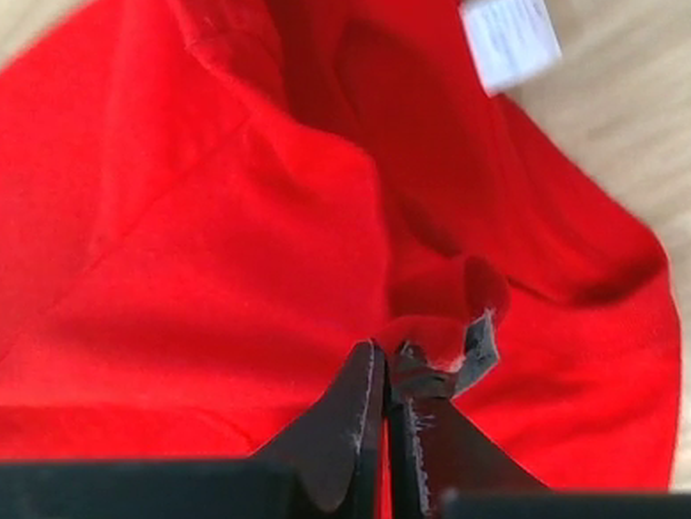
Is the spot at pixel <139, 294> more distant from the camera than 0.54 m?
no

Is the spot at pixel <194, 411> more distant from the camera than 0.19 m?
yes

Is the spot at pixel <31, 420> more distant from the camera than 0.2 m?
yes

Is the spot at pixel <335, 185> more distant from the camera than 0.5 m?
no

Is the spot at pixel <514, 158> more distant from the camera than 0.4 m?
no

